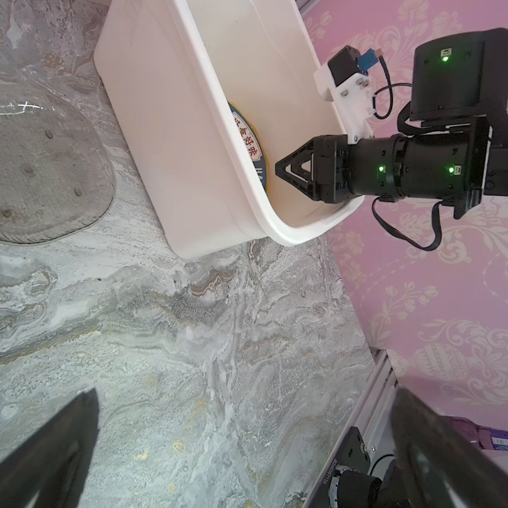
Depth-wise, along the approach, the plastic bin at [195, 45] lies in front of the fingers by 20.9 cm.
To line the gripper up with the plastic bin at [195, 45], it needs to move 3.8 cm left.
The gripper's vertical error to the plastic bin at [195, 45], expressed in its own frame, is 10.5 cm up.
